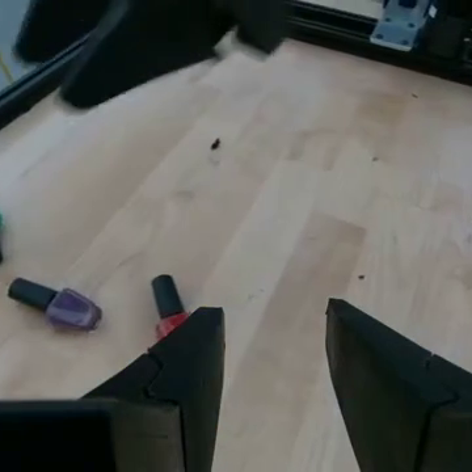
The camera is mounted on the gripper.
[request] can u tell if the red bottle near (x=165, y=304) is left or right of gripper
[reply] left
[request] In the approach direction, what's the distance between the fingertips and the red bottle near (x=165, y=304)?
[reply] approx. 14.5 centimetres
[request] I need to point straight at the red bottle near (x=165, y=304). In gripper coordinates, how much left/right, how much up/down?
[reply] 5.5 centimetres left, 7.6 centimetres down
